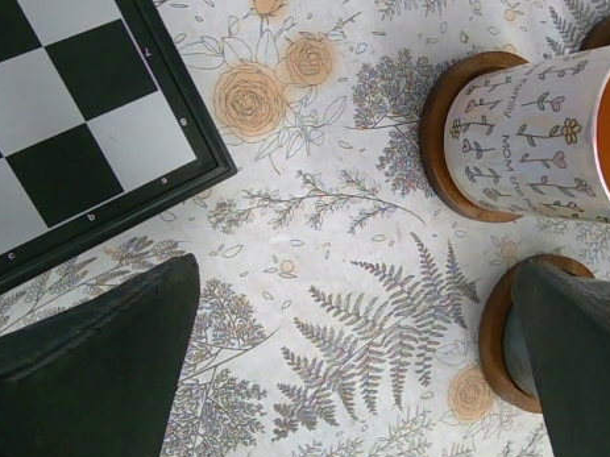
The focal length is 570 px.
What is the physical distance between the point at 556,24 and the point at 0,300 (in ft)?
1.213

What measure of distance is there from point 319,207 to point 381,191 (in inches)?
1.60

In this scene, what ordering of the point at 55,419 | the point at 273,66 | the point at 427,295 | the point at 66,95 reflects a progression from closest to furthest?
the point at 55,419 < the point at 66,95 < the point at 273,66 < the point at 427,295

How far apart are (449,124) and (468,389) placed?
17.6 cm

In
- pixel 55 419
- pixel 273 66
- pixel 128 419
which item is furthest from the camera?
pixel 273 66

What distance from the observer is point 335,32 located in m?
0.317

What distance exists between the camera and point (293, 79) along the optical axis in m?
0.311

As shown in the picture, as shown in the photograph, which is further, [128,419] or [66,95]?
[66,95]

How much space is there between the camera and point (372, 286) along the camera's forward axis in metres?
0.340

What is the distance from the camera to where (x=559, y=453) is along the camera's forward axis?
0.118m

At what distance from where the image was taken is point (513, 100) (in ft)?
0.900

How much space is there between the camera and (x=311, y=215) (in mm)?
322

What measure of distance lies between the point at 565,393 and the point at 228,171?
20.2 centimetres

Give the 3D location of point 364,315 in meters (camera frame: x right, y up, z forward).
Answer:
(0.036, -0.052, 0.340)

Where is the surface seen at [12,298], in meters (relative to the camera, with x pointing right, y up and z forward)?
(-0.134, -0.032, 0.278)

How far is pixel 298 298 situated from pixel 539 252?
0.585 ft

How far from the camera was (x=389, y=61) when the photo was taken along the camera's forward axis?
0.330 metres

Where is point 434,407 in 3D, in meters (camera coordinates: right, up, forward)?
(0.084, -0.116, 0.364)

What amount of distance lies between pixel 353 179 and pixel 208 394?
0.142 metres

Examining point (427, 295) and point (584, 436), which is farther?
point (427, 295)

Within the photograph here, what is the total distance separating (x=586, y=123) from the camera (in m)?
0.226

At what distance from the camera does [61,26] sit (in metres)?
0.253

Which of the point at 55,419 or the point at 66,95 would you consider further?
the point at 66,95
